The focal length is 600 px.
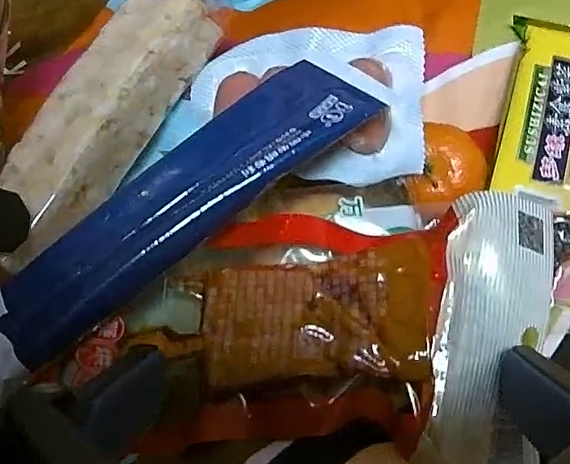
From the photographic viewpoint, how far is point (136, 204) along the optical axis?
0.595ft

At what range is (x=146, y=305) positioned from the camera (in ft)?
0.56

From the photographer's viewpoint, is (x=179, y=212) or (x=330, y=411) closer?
(x=330, y=411)

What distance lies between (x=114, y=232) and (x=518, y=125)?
141 millimetres

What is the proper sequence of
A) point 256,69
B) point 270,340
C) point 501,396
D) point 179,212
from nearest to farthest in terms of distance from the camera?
point 501,396 → point 270,340 → point 179,212 → point 256,69

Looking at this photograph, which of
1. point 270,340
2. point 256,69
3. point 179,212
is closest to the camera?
point 270,340

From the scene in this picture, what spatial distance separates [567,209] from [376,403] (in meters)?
0.10

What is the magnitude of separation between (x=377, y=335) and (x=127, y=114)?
11.1 cm

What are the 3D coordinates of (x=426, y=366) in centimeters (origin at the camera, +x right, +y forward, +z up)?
(3.2, 13.4, -3.1)

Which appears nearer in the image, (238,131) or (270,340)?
(270,340)

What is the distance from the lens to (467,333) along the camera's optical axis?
0.13 m

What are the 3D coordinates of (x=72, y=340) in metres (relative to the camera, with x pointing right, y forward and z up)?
(-0.061, 0.163, -0.031)

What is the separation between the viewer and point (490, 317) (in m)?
0.13

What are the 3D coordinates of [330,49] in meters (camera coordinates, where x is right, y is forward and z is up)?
(0.016, 0.213, 0.067)

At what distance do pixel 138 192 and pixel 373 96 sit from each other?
0.08 metres

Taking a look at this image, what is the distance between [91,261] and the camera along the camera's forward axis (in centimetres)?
17.2

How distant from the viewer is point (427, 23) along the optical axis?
9.32 inches

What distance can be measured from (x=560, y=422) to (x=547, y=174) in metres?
0.12

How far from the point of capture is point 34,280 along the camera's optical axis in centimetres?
17.0

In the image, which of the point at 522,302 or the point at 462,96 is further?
the point at 462,96

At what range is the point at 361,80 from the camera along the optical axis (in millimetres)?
203

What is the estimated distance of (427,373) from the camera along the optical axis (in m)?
0.13

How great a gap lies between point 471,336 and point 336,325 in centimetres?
3.3
